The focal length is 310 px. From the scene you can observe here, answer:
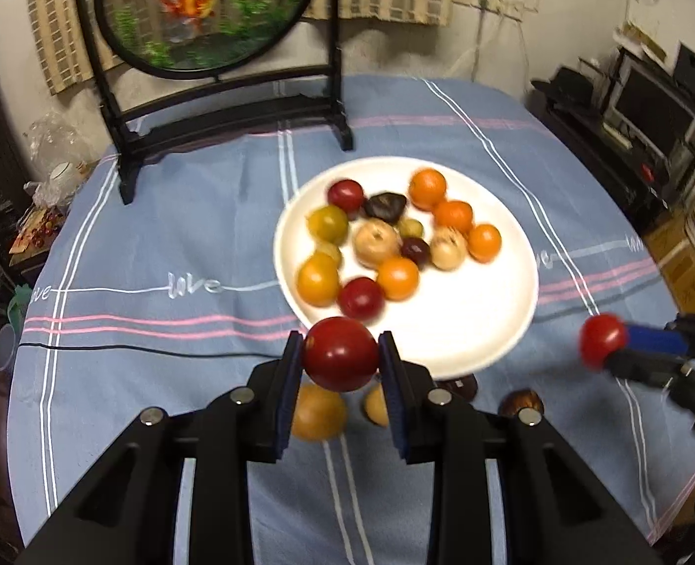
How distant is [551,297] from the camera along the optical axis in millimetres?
275

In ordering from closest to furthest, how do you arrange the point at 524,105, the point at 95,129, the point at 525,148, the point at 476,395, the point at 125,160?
1. the point at 476,395
2. the point at 125,160
3. the point at 525,148
4. the point at 95,129
5. the point at 524,105

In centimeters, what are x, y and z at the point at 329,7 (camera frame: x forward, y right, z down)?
(27.6, -2.1, -35.8)

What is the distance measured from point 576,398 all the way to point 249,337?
0.313m

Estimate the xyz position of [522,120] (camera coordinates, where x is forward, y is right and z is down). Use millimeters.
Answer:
(469, 354, -315)

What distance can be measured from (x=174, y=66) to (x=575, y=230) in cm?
58.4

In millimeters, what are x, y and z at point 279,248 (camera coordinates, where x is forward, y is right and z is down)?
(260, -60, -29)

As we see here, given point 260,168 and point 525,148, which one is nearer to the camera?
point 260,168

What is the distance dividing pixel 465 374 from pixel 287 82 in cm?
60.7

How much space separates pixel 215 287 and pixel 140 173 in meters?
0.288

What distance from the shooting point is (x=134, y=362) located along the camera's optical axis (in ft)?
0.730

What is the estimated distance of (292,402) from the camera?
9.3cm

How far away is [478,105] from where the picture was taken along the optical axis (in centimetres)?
47.6

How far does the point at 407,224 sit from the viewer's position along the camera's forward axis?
0.289m

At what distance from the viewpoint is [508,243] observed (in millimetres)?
294

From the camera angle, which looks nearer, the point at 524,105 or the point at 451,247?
the point at 451,247

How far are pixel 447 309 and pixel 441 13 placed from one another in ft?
3.092

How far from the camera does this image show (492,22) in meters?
0.729

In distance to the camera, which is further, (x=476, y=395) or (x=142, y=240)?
(x=142, y=240)

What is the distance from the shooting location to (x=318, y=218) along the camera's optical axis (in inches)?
10.83

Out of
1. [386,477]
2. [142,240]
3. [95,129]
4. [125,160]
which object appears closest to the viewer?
[386,477]

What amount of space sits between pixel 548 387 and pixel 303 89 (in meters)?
0.617

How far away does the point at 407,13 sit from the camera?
2.041 feet
